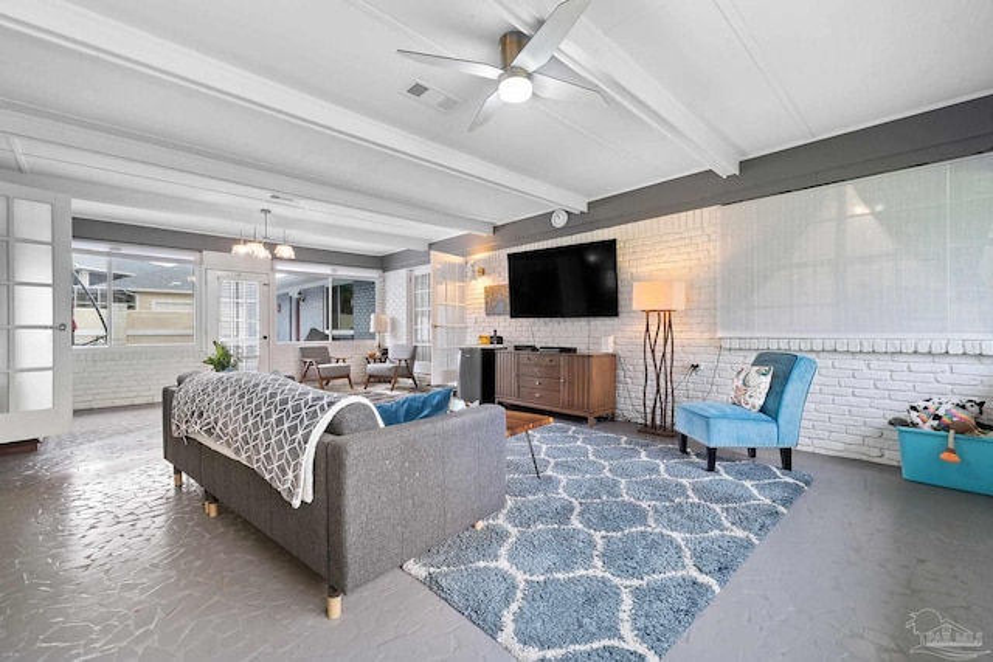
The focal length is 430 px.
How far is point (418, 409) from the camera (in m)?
1.95
